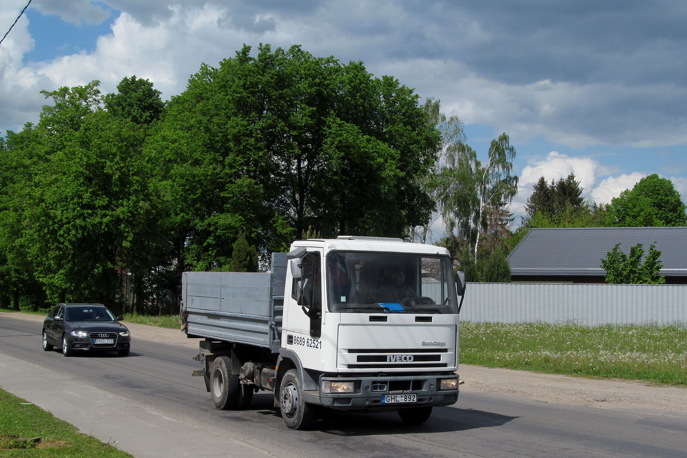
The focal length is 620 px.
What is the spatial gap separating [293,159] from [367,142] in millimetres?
5306

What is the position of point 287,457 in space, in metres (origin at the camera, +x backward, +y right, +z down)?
(-6.93, -0.63, 2.57)

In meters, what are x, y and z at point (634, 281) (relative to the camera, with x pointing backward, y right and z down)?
(-30.94, 14.64, 2.63)

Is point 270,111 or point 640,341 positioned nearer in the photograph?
point 640,341

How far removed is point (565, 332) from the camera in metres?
24.0

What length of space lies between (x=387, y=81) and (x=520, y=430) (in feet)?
128

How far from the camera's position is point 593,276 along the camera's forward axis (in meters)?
39.9

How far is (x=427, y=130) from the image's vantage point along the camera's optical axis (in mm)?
46031

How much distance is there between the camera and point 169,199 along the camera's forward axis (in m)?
43.4

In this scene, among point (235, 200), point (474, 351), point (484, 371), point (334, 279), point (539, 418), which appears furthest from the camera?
point (235, 200)

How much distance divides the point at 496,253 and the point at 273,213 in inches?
574

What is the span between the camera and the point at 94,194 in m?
42.5

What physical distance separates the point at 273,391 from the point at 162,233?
38426 millimetres

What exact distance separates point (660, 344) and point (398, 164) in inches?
1068

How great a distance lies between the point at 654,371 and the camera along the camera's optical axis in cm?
1493

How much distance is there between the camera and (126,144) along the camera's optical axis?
44500 mm

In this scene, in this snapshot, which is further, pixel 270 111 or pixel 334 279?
pixel 270 111

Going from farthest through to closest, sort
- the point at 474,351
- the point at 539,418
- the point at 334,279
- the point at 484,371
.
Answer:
the point at 474,351, the point at 484,371, the point at 539,418, the point at 334,279

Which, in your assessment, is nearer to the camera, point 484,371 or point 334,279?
point 334,279

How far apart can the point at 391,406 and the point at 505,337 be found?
15.8 metres

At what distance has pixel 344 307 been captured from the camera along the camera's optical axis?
309 inches

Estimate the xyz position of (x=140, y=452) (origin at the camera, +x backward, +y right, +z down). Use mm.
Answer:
(-6871, -2267, 2497)

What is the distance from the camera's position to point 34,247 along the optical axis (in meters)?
43.5
